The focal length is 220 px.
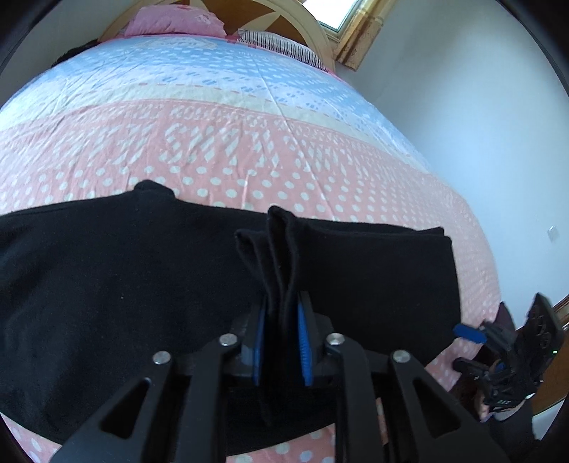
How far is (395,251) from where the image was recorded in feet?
0.58

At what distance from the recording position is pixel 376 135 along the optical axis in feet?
1.61

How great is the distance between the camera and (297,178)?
8.83 inches

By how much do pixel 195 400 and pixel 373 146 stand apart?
0.50 metres

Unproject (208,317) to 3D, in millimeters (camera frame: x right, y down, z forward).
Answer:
(-38, 41, 110)

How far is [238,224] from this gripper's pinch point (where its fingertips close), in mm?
54

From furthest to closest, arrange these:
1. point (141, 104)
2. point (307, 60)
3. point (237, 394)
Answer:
point (307, 60) > point (141, 104) > point (237, 394)

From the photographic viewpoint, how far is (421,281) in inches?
6.91

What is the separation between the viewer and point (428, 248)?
198 mm

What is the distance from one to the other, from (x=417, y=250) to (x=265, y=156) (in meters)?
0.19

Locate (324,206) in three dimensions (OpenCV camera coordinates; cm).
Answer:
(4.7, -3.8, 21.6)

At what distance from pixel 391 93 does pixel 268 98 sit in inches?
82.76

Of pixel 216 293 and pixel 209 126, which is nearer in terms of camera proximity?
pixel 216 293

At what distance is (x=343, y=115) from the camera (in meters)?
0.46

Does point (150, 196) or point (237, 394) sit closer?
point (237, 394)

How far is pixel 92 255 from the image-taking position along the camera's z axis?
3.68 inches

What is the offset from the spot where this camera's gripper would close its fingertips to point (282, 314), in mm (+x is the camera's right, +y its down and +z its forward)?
(2, 0, -27)

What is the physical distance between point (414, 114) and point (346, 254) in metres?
2.07

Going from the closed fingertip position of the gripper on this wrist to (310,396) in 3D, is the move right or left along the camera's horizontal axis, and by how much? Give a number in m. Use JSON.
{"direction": "right", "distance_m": 0.019}

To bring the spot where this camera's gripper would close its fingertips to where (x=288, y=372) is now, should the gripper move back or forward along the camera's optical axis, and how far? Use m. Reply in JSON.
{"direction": "back", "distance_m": 0.028}

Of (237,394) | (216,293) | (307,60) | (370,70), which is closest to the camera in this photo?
(237,394)

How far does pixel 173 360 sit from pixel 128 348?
0.148ft

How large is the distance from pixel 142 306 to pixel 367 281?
15.0cm

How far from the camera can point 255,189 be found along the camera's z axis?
0.19 m

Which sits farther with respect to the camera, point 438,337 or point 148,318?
point 438,337

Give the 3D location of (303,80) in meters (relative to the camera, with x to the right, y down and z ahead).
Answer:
(0.085, -0.543, 0.576)

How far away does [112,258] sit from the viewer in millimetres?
99
